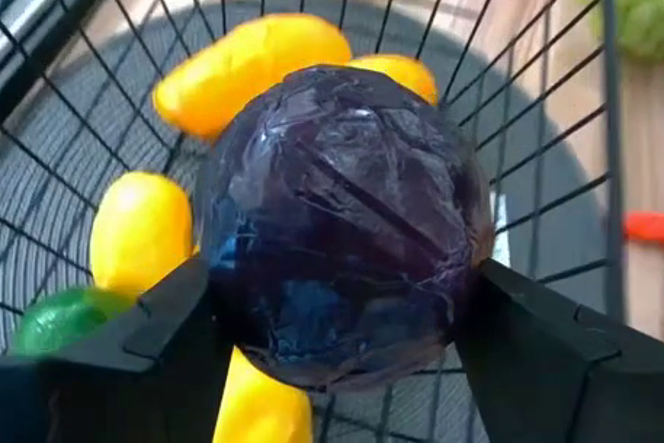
I'm curious how wide the dark purple round vegetable is. Use metres. Roughly is fine. Just the number.
0.05
between the basket and the dark purple round vegetable which is further from camera
basket
